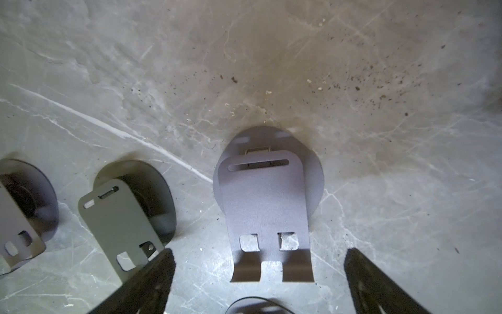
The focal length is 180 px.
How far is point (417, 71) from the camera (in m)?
0.113
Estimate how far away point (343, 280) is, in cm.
14.4
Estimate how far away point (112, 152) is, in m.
0.157
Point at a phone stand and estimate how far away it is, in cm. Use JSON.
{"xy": [264, 203], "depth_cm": 12.3}
